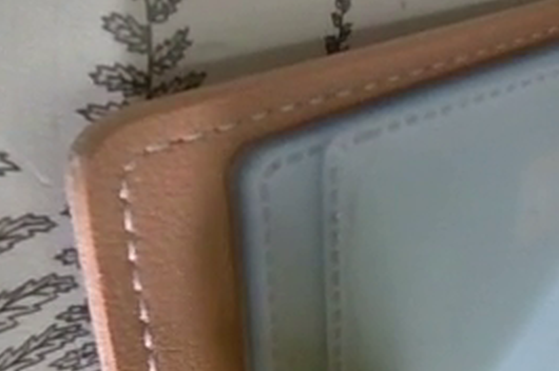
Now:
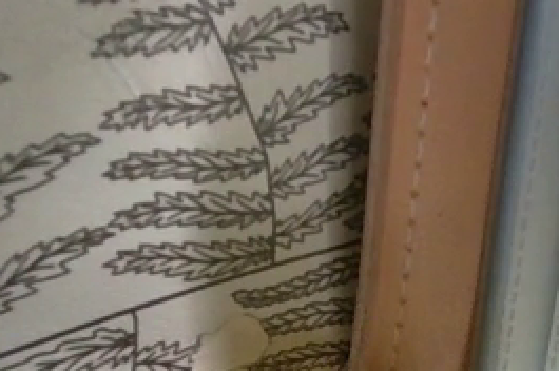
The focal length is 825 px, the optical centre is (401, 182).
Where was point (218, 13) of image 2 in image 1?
out of view
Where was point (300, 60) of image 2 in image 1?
out of view
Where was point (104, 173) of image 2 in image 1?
out of view
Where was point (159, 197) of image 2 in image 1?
out of view
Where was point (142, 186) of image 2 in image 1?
out of view
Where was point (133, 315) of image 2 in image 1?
out of view
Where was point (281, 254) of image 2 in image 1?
out of view
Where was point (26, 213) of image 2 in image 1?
out of view
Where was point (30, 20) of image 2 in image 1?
out of view
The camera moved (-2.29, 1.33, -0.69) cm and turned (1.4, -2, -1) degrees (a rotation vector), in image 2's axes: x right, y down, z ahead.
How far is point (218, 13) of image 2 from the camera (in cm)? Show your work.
In image 1: out of view, so can't triangulate
Depth by eye ≈ 6.3 cm
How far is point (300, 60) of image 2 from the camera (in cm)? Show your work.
In image 1: out of view, so can't triangulate
Depth by eye ≈ 7.0 cm
